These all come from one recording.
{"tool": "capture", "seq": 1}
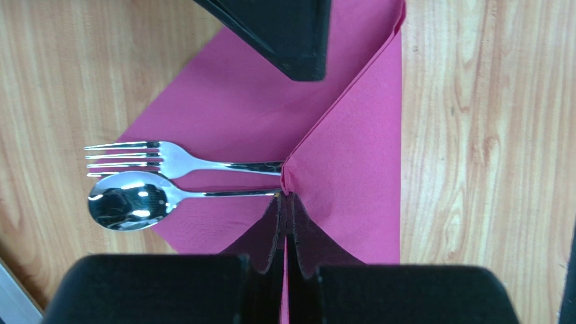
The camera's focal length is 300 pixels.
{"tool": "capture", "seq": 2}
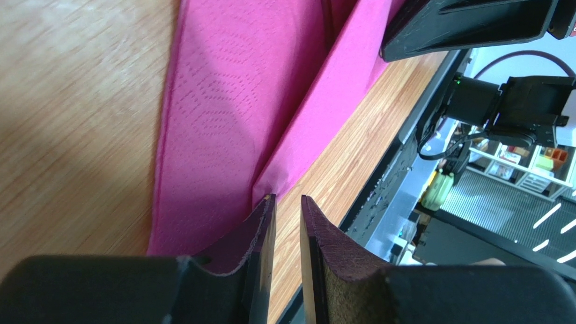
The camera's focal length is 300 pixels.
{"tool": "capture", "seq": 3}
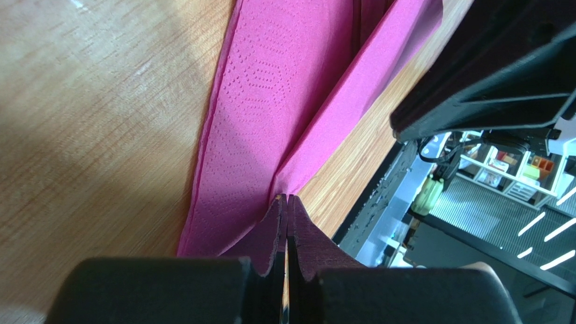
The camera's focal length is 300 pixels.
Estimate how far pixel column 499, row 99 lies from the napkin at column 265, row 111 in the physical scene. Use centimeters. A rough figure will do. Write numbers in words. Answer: twelve centimetres
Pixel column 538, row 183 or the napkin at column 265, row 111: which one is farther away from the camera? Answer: pixel column 538, row 183
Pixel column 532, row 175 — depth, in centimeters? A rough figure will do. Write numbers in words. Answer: three hundred ninety-five centimetres
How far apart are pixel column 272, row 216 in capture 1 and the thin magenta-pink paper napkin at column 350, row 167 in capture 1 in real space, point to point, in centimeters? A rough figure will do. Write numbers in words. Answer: eight centimetres
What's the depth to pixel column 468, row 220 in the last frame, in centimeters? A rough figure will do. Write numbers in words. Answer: three hundred ninety centimetres
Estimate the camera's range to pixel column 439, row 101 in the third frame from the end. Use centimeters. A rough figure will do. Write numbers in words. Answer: seventeen centimetres
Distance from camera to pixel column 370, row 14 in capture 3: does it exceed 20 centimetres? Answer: no
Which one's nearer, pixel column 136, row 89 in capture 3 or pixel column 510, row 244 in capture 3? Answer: pixel column 136, row 89 in capture 3
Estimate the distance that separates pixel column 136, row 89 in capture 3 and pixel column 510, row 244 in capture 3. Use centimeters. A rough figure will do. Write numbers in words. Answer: four hundred sixty-three centimetres
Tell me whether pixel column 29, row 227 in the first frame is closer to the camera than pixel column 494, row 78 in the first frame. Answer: no
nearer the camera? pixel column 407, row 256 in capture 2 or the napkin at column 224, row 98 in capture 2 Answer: the napkin at column 224, row 98 in capture 2
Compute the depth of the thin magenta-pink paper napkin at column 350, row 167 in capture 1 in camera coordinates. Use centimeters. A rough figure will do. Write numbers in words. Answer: eighteen centimetres
